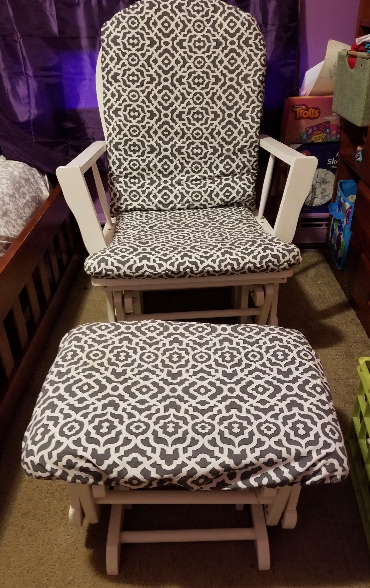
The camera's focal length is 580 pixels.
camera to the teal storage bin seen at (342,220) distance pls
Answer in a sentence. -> In camera coordinates, the teal storage bin seen at (342,220) has a depth of 182cm.
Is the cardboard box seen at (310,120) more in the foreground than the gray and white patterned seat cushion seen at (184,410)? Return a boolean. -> false
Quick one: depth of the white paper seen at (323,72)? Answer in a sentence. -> The white paper seen at (323,72) lies at roughly 184cm from the camera.
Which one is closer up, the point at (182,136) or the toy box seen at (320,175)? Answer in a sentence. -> The nearer to the camera, of the point at (182,136) and the toy box seen at (320,175), is the point at (182,136).
